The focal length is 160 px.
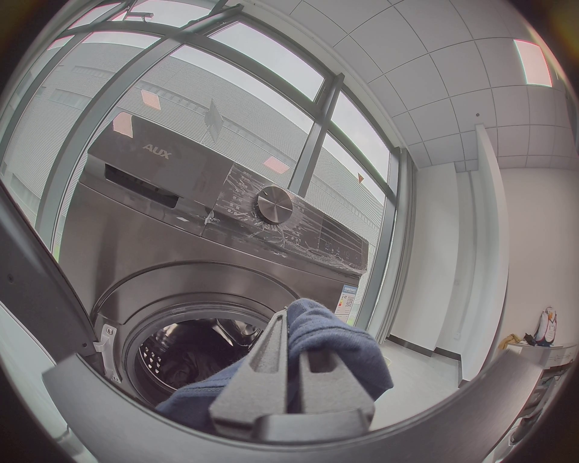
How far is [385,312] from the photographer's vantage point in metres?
1.57

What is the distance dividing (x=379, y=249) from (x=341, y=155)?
128.0 centimetres

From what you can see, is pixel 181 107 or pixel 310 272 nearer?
pixel 310 272

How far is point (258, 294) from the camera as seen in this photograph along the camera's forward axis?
241mm

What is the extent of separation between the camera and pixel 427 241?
1.82m

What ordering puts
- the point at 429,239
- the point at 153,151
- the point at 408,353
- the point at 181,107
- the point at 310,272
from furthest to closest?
the point at 429,239
the point at 408,353
the point at 181,107
the point at 310,272
the point at 153,151

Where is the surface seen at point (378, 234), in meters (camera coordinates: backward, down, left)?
(-1.911, 0.048, -1.178)

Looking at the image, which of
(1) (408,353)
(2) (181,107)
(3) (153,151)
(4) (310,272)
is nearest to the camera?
(3) (153,151)

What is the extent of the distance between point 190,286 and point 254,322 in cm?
11.6

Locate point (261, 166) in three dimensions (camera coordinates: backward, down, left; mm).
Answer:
(-1059, -460, 198)

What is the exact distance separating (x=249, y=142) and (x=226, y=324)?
3.582 feet

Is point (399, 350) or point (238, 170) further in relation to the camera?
point (399, 350)

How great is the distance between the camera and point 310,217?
281mm

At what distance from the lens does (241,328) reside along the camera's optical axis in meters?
0.51

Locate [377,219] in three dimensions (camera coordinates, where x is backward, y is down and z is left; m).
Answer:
(-1.891, -0.147, -1.154)

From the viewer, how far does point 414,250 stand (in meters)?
1.92

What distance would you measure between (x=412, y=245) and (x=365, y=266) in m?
2.30

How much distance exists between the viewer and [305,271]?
27.6 centimetres

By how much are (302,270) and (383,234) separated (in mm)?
2053

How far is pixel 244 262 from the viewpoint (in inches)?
8.75

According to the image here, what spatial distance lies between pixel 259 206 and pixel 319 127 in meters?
1.31

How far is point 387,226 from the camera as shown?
189.4cm

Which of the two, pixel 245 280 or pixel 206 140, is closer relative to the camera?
pixel 245 280
